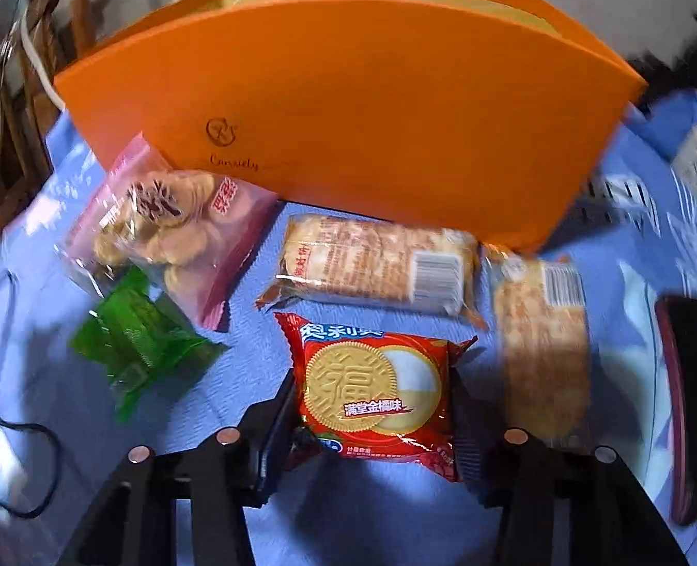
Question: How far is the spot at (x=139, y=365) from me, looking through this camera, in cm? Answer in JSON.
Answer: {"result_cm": 11.3}

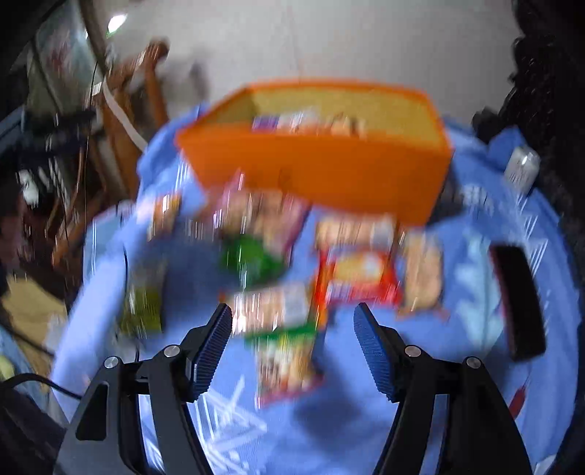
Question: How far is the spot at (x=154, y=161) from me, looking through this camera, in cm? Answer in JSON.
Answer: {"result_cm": 45.4}

